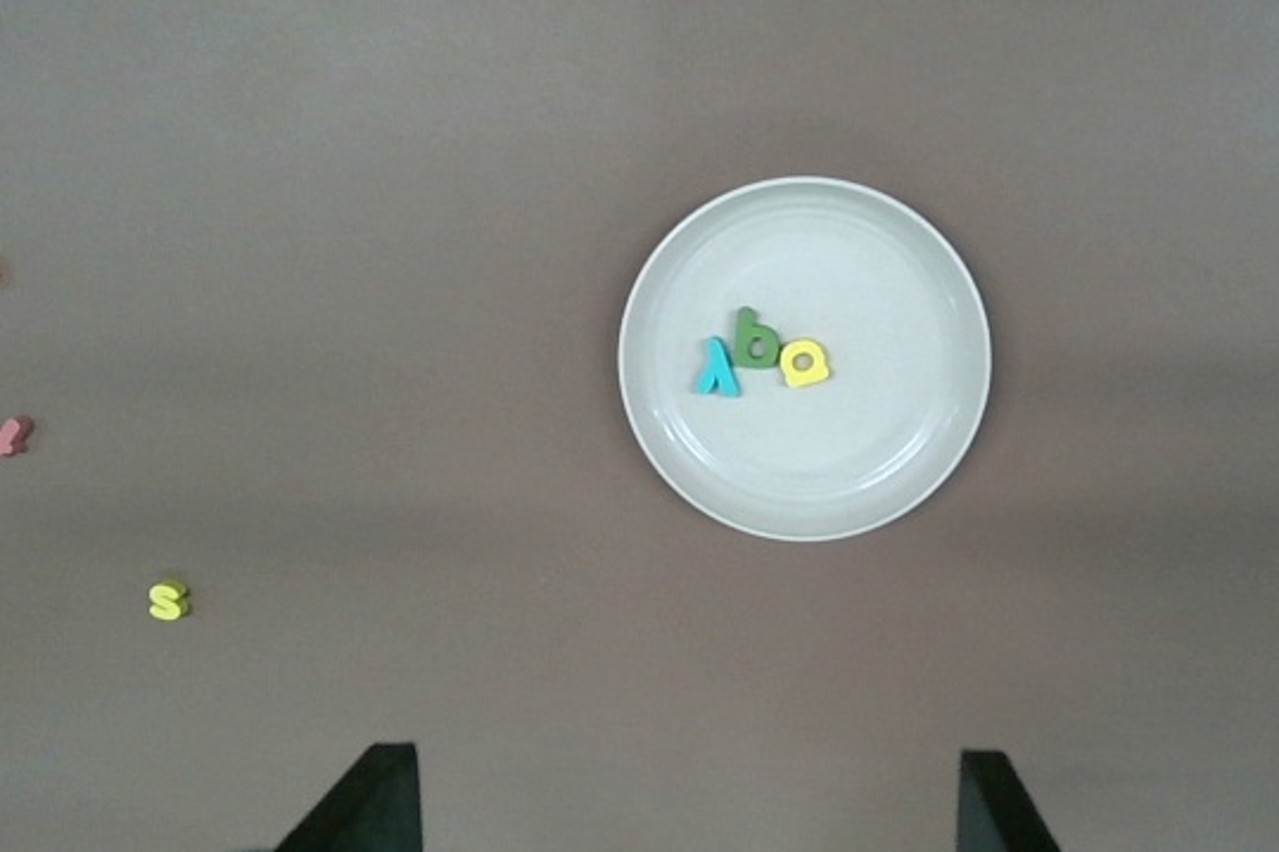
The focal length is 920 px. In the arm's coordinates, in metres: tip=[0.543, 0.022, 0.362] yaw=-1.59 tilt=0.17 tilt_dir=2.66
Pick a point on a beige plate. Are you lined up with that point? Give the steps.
Beige plate: at (872, 454)
Where the gripper would land: (780, 372)
Error right in the picture ≈ 0.052 m
Error up in the picture ≈ -0.047 m
Picture right, in the arm's axes = (cos(yaw), sin(yaw)) = (cos(-1.59), sin(-1.59)) = (-0.019, -1.000)
Picture up, in the arm's axes = (-sin(yaw), cos(yaw)) = (1.000, -0.019)
Move = error right × picture right + error up × picture up = 0.052 × (-0.019, -1.000) + (-0.047) × (1.000, -0.019) = (-0.048, -0.051) m
New position = tip + move = (0.543, 0.022) + (-0.048, -0.051) = (0.495, -0.029) m
Distance to move = √((-0.048)² + (-0.051)²) = 0.070 m
Lined up (within 0.02 m)? 0.070 ≥ 0.02, so no
